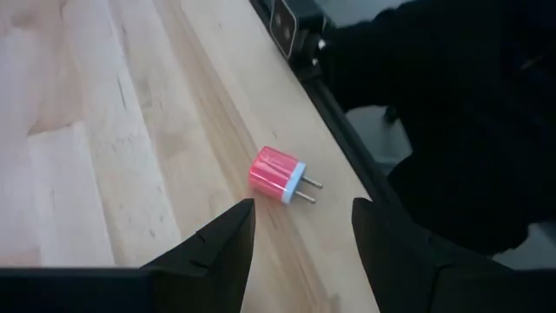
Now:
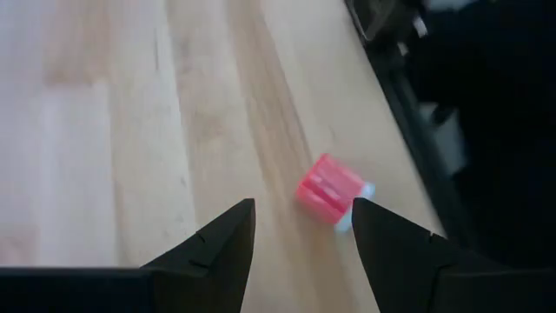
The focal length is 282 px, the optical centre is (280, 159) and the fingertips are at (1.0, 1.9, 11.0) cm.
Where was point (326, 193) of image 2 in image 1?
[270, 174]
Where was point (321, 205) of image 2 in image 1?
[268, 183]
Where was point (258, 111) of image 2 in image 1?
[212, 125]
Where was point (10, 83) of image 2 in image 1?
out of view
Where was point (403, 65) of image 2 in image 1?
[321, 75]
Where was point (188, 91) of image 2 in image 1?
[153, 119]
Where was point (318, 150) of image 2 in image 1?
[261, 145]
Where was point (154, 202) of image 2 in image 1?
[138, 210]
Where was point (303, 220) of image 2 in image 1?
[259, 201]
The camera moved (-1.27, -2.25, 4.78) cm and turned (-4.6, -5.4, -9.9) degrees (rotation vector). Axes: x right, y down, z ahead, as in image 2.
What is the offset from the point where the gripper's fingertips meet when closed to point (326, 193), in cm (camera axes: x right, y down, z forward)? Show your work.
Same point in image 1: (270, 174)
Lens distortion: small
With the camera's turn undone = (270, 174) rotated by (4.6, 5.4, 9.9) degrees = (296, 152)
Parallax in y = 152 - 193 = -41 px
Pixels from centre = 152 - 159 = -7 px
Depth = (focal length * move down - pixels from centre * move ahead) / parallax = (282 * (-2.25) - (-7) * 4.78) / (-41) = (-634.5 - (-33.46)) / (-41) = -601.04 / (-41) = 14.7 cm
Right of the camera = (x - centre x) * depth / focal length = (326 - 280) * 14.7 / 282 = 2.4 cm
Down from the camera = (y - centre y) * depth / focal length = (193 - 159) * 14.7 / 282 = 1.8 cm
From the fingertips = (right, down, depth) - fingertips = (2.4, 1.8, 14.7) - (1.0, 1.9, 11.0) = (1.4, -0.1, 3.7) cm
Between the fingers? no
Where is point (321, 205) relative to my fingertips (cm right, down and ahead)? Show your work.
Same point in image 1: (268, 183)
Lens distortion: small
With the camera's turn undone = (268, 183) rotated by (4.6, 5.4, 9.9) degrees = (292, 160)
Parallax in y = 160 - 205 = -45 px
Pixels from centre = 160 - 159 = 1 px
Depth = (focal length * move down - pixels from centre * move ahead) / parallax = (282 * (-2.25) - 1 * 4.78) / (-45) = (-634.5 - 4.78) / (-45) = -639.28 / (-45) = 14.2 cm
Right of the camera = (x - centre x) * depth / focal length = (321 - 280) * 14.2 / 282 = 2.1 cm
Down from the camera = (y - centre y) * depth / focal length = (205 - 159) * 14.2 / 282 = 2.3 cm
From the fingertips = (right, down, depth) - fingertips = (2.1, 2.3, 14.2) - (1.0, 1.9, 11.0) = (1.1, 0.4, 3.2) cm
Between the fingers? no
